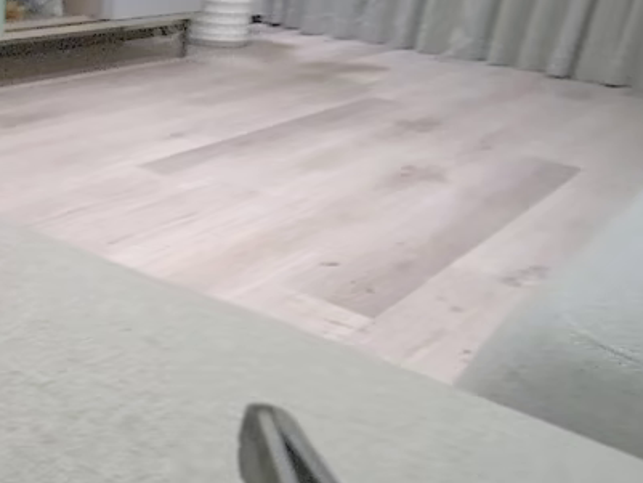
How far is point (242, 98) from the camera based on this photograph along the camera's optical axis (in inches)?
102.78

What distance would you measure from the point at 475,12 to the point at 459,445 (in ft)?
11.885

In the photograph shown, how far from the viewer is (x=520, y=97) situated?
312.6 cm

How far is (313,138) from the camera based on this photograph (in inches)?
89.29

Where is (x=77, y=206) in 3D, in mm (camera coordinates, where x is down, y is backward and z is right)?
(-80, -1557, -474)

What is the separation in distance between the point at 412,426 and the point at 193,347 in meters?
0.100

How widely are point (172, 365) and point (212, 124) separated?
200.8 centimetres

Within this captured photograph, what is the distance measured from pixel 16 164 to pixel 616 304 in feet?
4.794

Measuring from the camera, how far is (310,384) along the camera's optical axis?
0.355 metres

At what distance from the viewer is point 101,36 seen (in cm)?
331.5

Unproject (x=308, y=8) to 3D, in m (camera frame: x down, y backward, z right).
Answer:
(-1.078, -4.074, -0.088)

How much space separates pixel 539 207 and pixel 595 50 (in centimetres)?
184.3

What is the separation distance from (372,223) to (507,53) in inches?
88.14

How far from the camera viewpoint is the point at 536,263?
165.0 centimetres

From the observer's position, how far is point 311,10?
4.067 m

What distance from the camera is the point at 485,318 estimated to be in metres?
1.386

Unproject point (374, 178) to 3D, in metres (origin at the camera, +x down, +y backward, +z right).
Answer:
(-0.139, -2.002, 0.110)

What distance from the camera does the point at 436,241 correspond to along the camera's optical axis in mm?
1686
